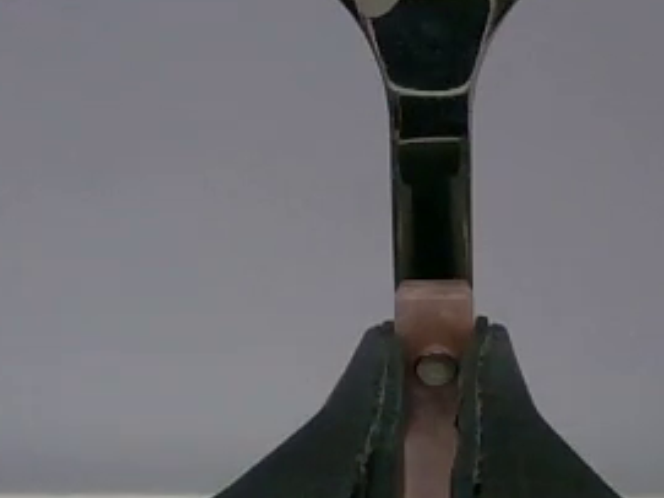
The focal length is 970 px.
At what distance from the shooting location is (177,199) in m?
0.607

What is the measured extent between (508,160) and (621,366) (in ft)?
0.515

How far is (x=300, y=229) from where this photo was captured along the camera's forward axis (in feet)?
1.947

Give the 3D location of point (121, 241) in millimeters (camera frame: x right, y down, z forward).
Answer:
(-131, -5, 637)

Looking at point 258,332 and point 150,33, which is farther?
point 258,332

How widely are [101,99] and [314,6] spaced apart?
5.80 inches

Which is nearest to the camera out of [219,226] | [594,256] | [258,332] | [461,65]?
[461,65]

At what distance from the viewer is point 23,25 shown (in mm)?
568

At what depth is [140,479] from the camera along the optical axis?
0.764 meters

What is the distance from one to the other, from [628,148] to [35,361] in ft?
1.467

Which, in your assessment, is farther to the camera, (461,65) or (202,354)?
(202,354)

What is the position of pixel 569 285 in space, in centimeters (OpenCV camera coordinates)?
(14.1, 2.2, 56.2)

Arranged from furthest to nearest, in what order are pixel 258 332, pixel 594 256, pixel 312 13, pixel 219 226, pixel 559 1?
pixel 258 332
pixel 219 226
pixel 594 256
pixel 312 13
pixel 559 1

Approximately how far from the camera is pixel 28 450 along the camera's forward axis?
2.560 ft

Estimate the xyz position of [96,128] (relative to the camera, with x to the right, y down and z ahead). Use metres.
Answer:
(-0.136, -0.071, 0.594)

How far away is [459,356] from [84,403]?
0.643 meters

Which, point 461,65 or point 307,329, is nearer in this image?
point 461,65

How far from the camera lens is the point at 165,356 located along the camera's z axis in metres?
0.685

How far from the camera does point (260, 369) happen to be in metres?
0.667

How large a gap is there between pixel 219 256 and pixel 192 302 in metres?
0.047

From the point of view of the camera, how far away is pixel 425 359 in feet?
0.419

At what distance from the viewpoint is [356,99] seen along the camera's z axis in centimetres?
53.3

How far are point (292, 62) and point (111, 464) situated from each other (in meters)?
0.379
